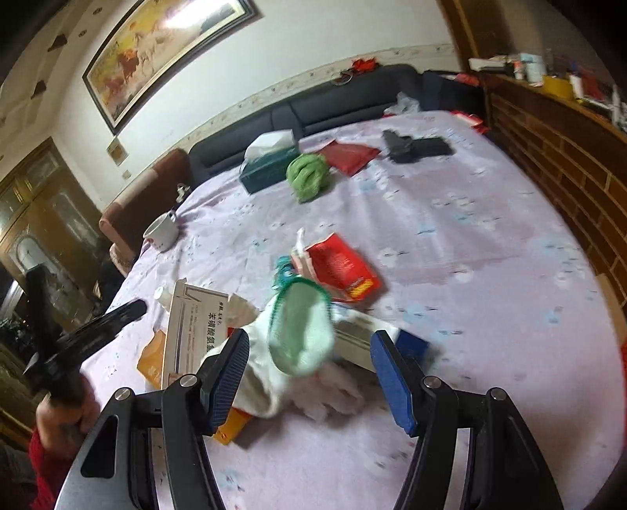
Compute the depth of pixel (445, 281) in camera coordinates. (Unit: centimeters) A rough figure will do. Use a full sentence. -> Pixel (445, 281) sits 20 centimeters from the camera.
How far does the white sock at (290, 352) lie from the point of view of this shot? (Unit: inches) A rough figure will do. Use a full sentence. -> The estimated depth of the white sock at (290, 352) from the camera is 5 inches.
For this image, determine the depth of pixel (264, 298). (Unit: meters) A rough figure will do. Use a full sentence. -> Pixel (264, 298) has a depth from the camera of 0.27 meters.
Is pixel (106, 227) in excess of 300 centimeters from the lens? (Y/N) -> N.
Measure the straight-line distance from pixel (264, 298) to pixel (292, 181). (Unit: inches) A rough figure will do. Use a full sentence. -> Pixel (292, 181) lies at a distance from pixel (264, 298) of about 8 inches.
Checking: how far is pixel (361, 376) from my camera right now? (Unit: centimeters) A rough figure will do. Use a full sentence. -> Pixel (361, 376) appears at a camera distance of 17 centimeters.
